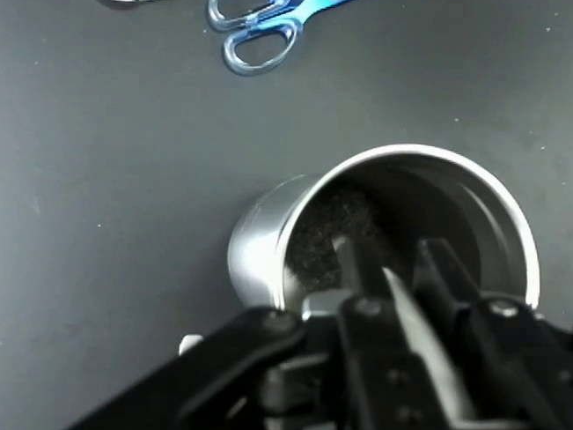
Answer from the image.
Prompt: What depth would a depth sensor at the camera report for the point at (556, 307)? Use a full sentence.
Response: As far as I can tell, the point at (556, 307) is 45.2 cm from the camera.

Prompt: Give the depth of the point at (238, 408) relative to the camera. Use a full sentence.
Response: Relative to the camera, the point at (238, 408) sits at a depth of 10.8 cm.

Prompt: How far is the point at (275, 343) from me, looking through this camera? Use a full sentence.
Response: In this image, the depth of the point at (275, 343) is roughly 11.5 cm.

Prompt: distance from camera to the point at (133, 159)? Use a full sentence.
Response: The camera is separated from the point at (133, 159) by 42.0 cm.

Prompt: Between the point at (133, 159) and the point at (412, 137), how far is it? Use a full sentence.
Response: A straight line from the point at (412, 137) to the point at (133, 159) would be 18.9 cm long.

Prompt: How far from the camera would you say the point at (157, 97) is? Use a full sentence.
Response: The camera is separated from the point at (157, 97) by 42.4 cm.

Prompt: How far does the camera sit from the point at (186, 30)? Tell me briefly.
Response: The depth of the point at (186, 30) is 42.8 cm.

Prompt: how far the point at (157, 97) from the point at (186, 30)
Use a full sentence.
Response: The segment joining the point at (157, 97) and the point at (186, 30) has a length of 4.9 cm.

